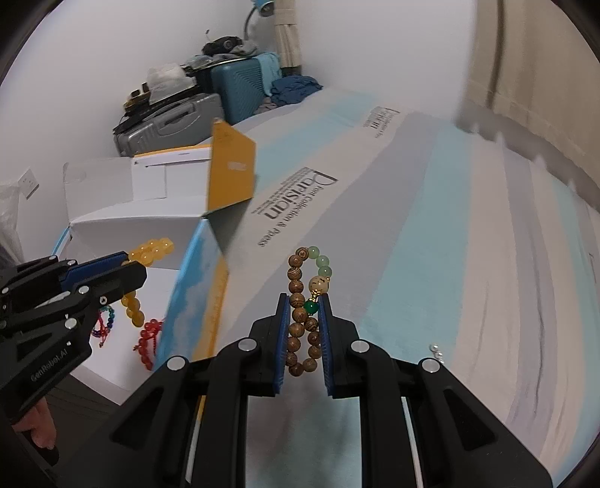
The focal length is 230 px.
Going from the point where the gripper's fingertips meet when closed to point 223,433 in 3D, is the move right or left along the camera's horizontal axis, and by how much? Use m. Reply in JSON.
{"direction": "left", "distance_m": 0.022}

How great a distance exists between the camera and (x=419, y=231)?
406mm

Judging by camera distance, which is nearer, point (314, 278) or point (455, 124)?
point (314, 278)

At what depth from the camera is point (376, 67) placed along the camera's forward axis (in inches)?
31.55

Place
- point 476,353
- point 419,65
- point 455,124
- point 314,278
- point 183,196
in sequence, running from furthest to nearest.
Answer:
point 455,124 > point 419,65 > point 183,196 > point 476,353 > point 314,278

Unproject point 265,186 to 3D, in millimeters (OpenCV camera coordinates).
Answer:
(-93, -131, 504)

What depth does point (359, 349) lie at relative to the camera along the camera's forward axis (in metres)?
0.076

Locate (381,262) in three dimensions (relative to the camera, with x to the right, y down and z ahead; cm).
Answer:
(12.1, 3.0, 35.8)

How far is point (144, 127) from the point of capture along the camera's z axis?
1.876ft

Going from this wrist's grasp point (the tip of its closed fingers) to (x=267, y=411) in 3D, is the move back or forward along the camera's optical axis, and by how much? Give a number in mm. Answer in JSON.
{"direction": "forward", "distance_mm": 86}

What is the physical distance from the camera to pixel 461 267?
34.8cm

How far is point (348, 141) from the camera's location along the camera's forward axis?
66.3 centimetres

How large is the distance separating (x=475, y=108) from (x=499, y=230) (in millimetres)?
687

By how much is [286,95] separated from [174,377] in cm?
113.6

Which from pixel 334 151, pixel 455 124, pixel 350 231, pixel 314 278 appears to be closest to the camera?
pixel 314 278

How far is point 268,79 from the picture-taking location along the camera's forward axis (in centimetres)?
89.1

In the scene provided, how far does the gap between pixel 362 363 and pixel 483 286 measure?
385 millimetres

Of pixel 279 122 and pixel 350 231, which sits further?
pixel 279 122

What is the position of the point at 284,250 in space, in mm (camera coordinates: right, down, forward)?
(-35, 10, 373)

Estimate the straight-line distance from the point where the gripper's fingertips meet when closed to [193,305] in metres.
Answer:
0.157

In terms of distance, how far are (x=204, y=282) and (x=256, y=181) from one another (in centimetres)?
32.4

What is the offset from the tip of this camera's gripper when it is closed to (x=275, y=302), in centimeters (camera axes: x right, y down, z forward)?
(-4.4, 4.4, 18.3)

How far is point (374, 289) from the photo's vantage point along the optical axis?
1.070 ft

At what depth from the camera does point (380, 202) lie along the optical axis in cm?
46.5

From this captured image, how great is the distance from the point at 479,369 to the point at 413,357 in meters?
0.116

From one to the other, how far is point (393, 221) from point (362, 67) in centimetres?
89.7

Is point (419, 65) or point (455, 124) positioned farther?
point (455, 124)
